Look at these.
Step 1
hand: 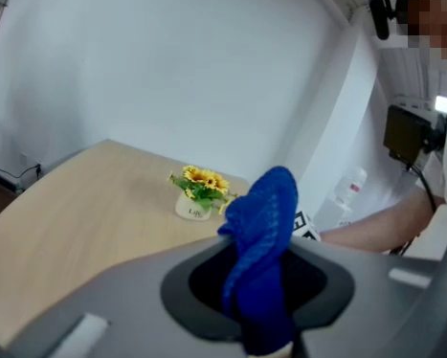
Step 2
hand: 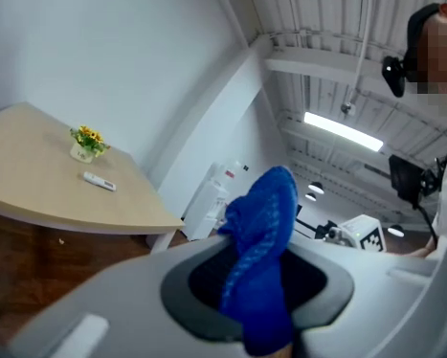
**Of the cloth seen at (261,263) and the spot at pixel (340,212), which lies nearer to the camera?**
That's the cloth seen at (261,263).

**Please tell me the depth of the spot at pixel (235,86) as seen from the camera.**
Around 141.4 centimetres.

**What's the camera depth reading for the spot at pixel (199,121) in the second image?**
Roughly 134.9 centimetres.

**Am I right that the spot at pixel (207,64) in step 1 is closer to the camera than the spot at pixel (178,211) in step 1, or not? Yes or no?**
No

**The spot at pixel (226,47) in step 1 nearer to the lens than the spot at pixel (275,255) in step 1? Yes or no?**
No

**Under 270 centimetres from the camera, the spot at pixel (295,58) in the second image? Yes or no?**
Yes

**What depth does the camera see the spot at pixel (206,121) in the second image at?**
I'd say 139.8 centimetres.

